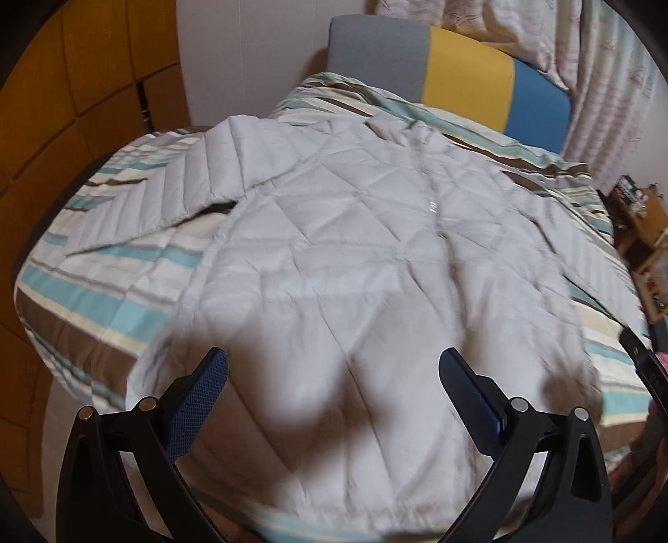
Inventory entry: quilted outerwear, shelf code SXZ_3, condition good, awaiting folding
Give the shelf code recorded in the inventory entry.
SXZ_3
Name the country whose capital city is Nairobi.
Kenya
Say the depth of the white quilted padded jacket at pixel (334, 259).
about 248 mm
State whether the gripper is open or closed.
The gripper is open, with its two fingers spread wide apart.
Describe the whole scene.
A white quilted jacket with long sleeves is spread out on a bed with striped bedding, and a cushion in grey, yellow and blue sits behind it. Curtains hang at the back, and an orange-brown panelled surface is on the left. Black gripper fingers reach in from the bottom of the view.
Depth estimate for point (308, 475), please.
about 140 mm
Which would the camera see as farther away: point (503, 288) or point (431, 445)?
point (503, 288)
